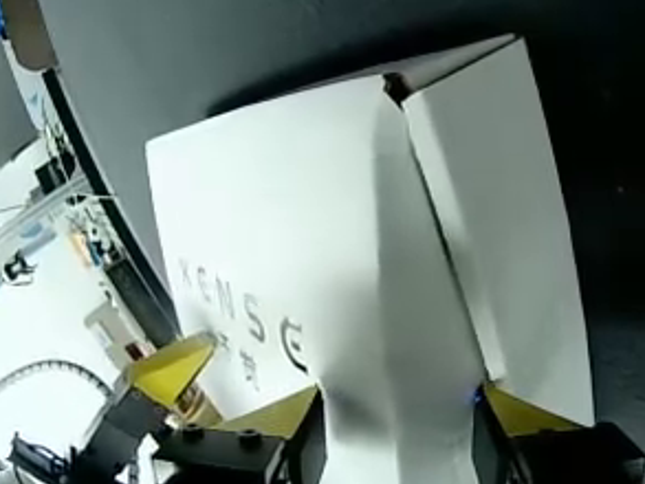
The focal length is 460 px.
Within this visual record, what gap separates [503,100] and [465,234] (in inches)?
1.17

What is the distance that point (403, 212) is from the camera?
8.8cm

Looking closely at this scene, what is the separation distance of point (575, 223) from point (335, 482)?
3.99 inches

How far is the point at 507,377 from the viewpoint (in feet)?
0.33

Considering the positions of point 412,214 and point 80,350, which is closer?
point 412,214

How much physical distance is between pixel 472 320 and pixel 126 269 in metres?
1.44

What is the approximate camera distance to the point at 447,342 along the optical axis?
97 mm

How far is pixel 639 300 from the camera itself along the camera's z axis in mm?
101

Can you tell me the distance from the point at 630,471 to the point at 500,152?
0.07 metres

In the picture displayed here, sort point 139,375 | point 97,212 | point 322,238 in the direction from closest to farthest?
point 322,238 → point 139,375 → point 97,212

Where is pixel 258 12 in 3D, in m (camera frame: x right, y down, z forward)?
(-0.027, -0.086, 0.160)

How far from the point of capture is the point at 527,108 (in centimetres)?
9.2

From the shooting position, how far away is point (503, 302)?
3.75 inches

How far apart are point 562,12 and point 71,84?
2.275ft

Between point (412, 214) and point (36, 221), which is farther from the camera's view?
point (36, 221)

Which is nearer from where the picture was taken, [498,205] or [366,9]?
[498,205]

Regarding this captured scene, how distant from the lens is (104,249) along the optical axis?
156.6cm

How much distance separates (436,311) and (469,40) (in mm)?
65

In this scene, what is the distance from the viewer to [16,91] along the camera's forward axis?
2248 mm

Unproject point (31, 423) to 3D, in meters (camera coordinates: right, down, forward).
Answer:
(-2.392, 1.424, 2.986)

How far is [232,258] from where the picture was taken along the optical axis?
15.0 centimetres

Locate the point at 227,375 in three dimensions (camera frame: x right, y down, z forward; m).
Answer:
(-0.041, 0.055, 0.186)

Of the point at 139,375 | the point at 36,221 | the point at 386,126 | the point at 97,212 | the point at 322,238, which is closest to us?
the point at 386,126
